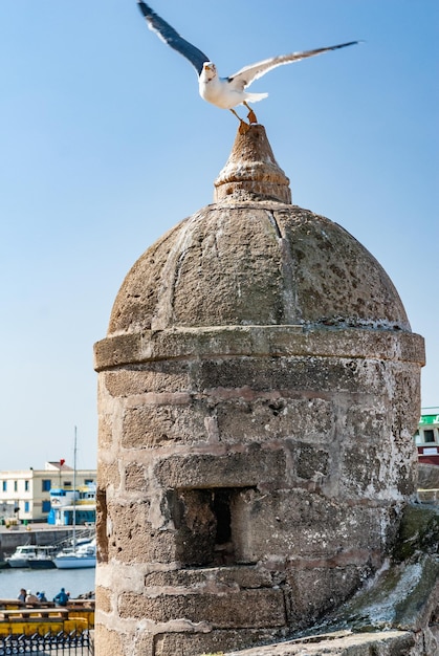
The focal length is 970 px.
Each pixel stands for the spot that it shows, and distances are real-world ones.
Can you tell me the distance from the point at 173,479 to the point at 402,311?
1410mm

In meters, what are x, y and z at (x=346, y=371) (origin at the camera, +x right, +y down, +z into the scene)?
(0.55, 0.19, 4.19)

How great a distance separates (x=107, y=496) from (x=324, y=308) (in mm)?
1290

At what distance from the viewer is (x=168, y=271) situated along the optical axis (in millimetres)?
4410

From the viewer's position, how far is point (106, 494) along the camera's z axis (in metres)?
4.42

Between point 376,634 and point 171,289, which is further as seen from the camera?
point 171,289

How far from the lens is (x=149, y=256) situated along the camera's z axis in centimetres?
462

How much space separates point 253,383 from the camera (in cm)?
407

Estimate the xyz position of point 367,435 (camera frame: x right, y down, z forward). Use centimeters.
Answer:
(64, 46, 421)

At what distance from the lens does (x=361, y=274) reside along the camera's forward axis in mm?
4492

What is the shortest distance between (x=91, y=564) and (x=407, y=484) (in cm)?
5612

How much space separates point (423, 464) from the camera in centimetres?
618

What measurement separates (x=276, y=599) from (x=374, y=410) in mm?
920

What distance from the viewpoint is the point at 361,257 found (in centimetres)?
458

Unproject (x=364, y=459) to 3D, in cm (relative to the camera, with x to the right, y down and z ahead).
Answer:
(62, 56, 417)

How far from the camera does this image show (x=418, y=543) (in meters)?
4.15

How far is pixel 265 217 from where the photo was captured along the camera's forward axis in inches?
177

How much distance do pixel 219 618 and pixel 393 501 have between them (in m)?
0.93

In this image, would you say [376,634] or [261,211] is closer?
[376,634]

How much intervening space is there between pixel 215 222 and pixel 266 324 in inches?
23.7
